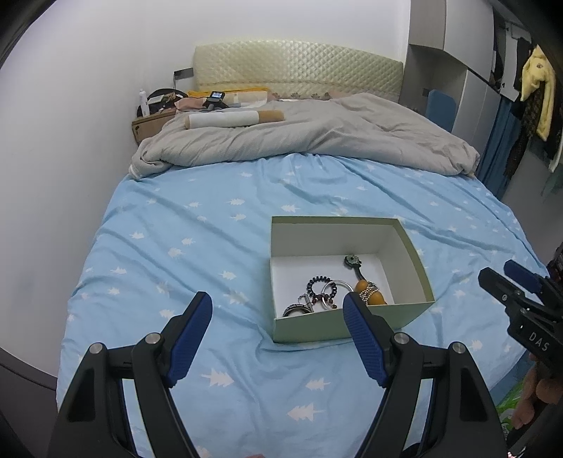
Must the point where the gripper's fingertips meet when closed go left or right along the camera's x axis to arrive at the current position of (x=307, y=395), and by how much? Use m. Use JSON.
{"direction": "right", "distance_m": 0.045}

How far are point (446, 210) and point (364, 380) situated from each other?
0.610 metres

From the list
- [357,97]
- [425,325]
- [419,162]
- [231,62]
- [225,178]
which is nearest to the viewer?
[425,325]

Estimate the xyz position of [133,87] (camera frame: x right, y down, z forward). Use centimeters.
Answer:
(-106.3, -110.3, 104.8)

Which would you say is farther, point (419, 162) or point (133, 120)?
point (133, 120)

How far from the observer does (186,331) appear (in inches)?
3.17

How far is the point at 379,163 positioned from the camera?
720 mm

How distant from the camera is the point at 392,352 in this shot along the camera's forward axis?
68 mm

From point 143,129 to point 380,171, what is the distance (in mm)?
1529

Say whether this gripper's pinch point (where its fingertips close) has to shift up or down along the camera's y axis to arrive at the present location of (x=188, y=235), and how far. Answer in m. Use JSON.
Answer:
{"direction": "up", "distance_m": 0.037}

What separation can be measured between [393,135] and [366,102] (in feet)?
1.175

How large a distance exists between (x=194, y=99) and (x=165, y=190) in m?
0.980

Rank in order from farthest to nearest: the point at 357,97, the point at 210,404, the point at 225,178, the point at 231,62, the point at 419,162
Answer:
1. the point at 231,62
2. the point at 357,97
3. the point at 419,162
4. the point at 225,178
5. the point at 210,404

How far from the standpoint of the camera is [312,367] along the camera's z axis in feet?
0.937

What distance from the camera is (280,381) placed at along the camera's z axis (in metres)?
0.271

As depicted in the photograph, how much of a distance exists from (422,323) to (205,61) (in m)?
1.931

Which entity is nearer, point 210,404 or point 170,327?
point 170,327

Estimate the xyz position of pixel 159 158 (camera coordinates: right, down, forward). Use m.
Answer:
(-0.398, -0.264, 0.628)

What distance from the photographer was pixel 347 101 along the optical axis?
111.8 centimetres

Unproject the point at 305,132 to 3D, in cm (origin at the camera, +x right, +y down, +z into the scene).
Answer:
(10.0, -36.2, 69.3)

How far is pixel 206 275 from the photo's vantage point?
39.4 cm

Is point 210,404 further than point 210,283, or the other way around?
point 210,283

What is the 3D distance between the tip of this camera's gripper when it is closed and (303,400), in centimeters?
24.1

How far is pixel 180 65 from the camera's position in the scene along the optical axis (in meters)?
1.217

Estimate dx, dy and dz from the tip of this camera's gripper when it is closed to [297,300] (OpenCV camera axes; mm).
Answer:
(37, 79, 240)

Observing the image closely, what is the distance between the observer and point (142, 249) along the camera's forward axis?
430 millimetres

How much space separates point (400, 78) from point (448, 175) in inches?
51.68
